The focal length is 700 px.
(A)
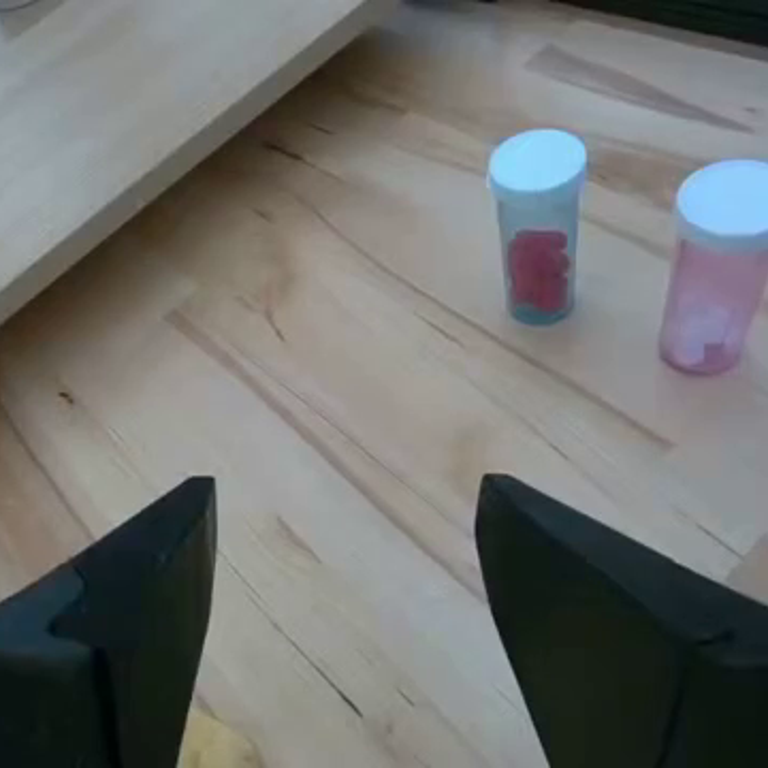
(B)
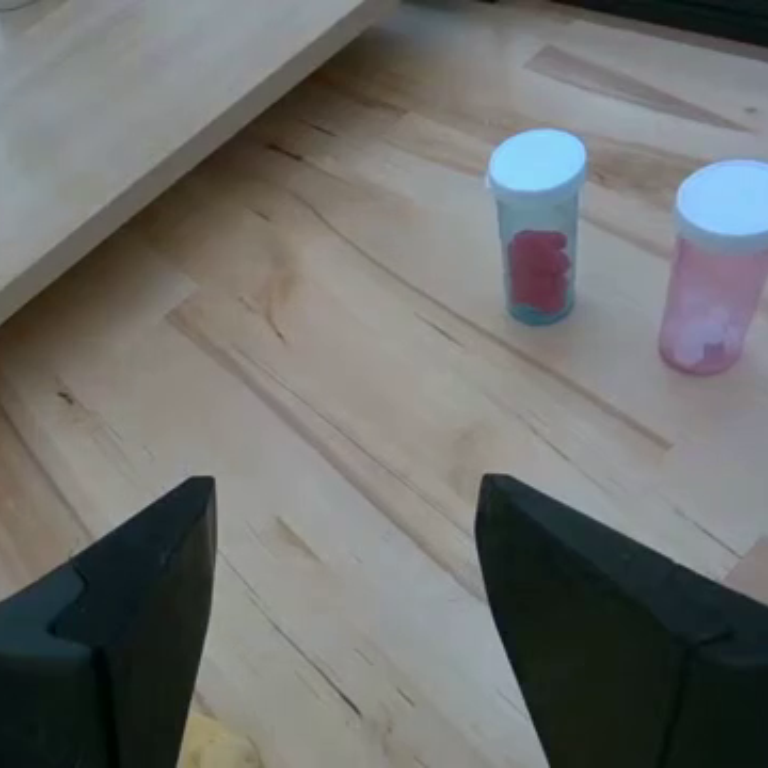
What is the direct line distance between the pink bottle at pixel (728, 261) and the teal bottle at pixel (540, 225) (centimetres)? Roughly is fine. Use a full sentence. From the pink bottle at pixel (728, 261) to the teal bottle at pixel (540, 225) it is 5 cm.
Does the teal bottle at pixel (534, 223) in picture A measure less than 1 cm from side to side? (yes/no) No
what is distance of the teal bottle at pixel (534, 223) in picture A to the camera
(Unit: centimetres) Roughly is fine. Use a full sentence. As far as I can tell, the teal bottle at pixel (534, 223) in picture A is 20 cm from the camera.
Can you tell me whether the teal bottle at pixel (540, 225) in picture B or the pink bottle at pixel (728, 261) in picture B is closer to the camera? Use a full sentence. Of the pink bottle at pixel (728, 261) in picture B and the teal bottle at pixel (540, 225) in picture B, the one nearer the lens is the pink bottle.
